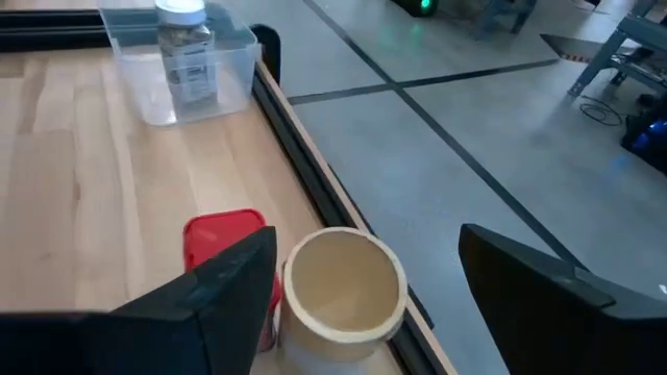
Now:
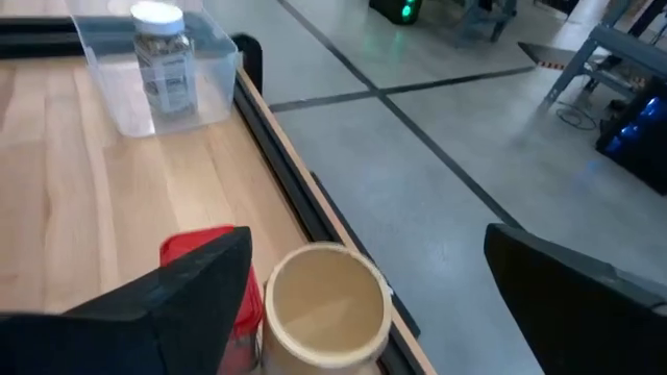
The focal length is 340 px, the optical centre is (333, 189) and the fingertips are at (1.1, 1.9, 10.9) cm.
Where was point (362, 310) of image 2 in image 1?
[378, 292]
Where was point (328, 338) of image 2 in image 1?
[345, 316]
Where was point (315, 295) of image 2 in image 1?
[332, 276]
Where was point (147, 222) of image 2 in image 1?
[169, 207]
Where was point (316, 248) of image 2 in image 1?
[332, 231]
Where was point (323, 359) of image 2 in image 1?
[339, 335]
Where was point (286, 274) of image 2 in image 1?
[303, 255]
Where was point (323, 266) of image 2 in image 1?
[339, 247]
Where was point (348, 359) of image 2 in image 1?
[363, 336]
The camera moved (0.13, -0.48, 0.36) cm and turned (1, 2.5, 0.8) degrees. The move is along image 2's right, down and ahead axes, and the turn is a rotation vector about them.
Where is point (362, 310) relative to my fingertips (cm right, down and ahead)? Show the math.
In image 1: (378, 292)
Lens distortion: small
Without the rotation = (378, 292) rotated by (-1, -2.5, -0.8) degrees = (365, 297)
Parallax in y = 297 - 310 = -13 px
Pixels from centre = 297 - 189 = 108 px
Depth = (focal length * move down - pixels from centre * move ahead) / parallax = (340 * (-0.48) - 108 * 0.36) / (-13) = (-163.2 - 38.88) / (-13) = -202.08 / (-13) = 15.5 cm
Right of the camera = (x - centre x) * depth / focal length = (362 - 333) * 15.5 / 340 = 1.3 cm
Down from the camera = (y - centre y) * depth / focal length = (310 - 189) * 15.5 / 340 = 5.5 cm
From the fingertips = (right, down, depth) - fingertips = (1.3, 5.5, 15.5) - (1.1, 1.9, 10.9) = (0.2, 3.6, 4.6) cm
Between the fingers? no
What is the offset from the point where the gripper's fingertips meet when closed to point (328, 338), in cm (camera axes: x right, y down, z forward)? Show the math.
In image 1: (345, 316)
Lens distortion: small
Without the rotation = (345, 316) rotated by (-1, -2.5, -0.8) degrees = (332, 323)
Parallax in y = 323 - 338 = -15 px
Pixels from centre = 323 - 189 = 134 px
Depth = (focal length * move down - pixels from centre * move ahead) / parallax = (340 * (-0.48) - 134 * 0.36) / (-15) = (-163.2 - 48.24) / (-15) = -211.44 / (-15) = 14.1 cm
Right of the camera = (x - centre x) * depth / focal length = (328 - 333) * 14.1 / 340 = -0.2 cm
Down from the camera = (y - centre y) * depth / focal length = (338 - 189) * 14.1 / 340 = 6.2 cm
From the fingertips = (right, down, depth) - fingertips = (-0.2, 6.2, 14.1) - (1.1, 1.9, 10.9) = (-1.3, 4.3, 3.2) cm
Between the fingers? no
